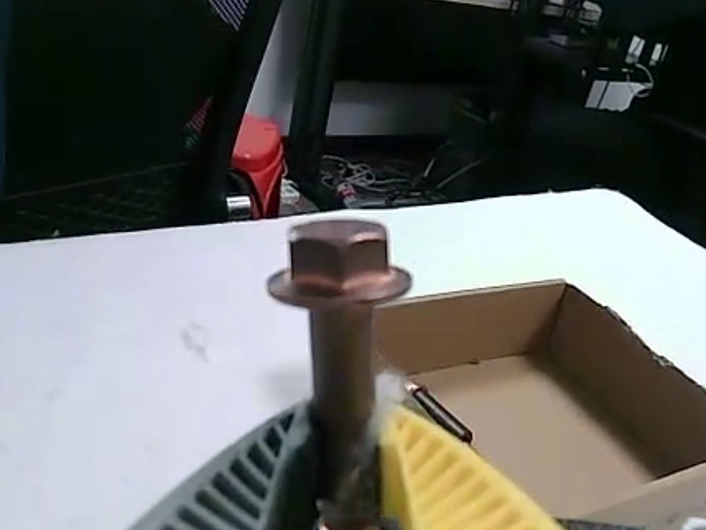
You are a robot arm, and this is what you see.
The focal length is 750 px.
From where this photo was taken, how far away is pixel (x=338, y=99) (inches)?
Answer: 79.6 in
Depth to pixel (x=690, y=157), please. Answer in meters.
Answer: 1.468 m
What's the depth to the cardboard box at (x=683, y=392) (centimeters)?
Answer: 34.8 cm
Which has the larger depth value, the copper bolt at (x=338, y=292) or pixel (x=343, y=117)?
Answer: pixel (x=343, y=117)
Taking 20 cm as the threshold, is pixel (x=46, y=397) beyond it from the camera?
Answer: yes
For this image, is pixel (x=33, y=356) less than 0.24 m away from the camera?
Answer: no
